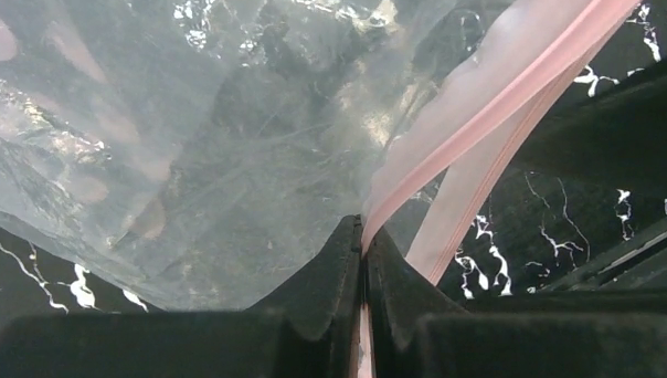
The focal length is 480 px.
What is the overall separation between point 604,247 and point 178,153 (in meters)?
0.318

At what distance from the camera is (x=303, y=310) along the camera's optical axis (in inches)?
3.15

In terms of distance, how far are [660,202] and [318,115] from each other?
10.75 inches

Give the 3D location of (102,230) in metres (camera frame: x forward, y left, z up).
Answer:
(0.309, 0.144, -0.026)

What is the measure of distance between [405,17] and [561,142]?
155mm

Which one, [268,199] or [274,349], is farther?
[268,199]

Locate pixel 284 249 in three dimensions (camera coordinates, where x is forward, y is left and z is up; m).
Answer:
(0.327, 0.032, -0.040)

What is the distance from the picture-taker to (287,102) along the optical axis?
293 mm

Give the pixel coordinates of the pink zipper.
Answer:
(530, 67)

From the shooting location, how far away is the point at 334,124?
30.0cm

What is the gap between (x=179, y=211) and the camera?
31.2cm

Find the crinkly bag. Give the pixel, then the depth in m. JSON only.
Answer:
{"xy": [187, 67], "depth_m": 0.281}

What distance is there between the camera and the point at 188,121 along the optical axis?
291mm

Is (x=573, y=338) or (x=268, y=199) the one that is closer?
(x=573, y=338)

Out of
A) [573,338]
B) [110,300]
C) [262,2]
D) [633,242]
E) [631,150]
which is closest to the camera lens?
[573,338]

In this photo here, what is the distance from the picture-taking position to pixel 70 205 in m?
0.301

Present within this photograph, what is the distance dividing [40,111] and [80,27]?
0.054m

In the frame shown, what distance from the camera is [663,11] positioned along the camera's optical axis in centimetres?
29.5

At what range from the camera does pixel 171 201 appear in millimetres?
309
